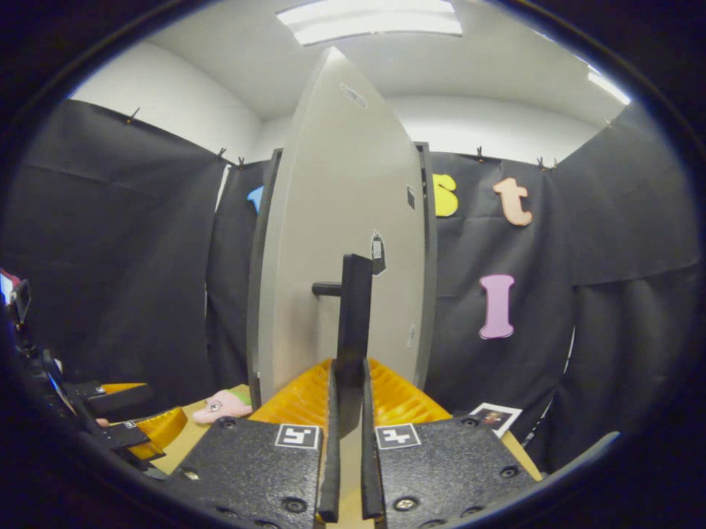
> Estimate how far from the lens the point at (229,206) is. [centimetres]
Roughly 121.0 centimeters
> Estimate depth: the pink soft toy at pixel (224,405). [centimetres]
Roughly 56.5 centimeters
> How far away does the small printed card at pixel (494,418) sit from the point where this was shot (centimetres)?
Roughly 53.1 centimeters
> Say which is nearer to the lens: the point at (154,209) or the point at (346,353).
The point at (346,353)
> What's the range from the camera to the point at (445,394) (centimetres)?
Roughly 81.3 centimeters
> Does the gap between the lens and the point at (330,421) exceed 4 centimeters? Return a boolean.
True
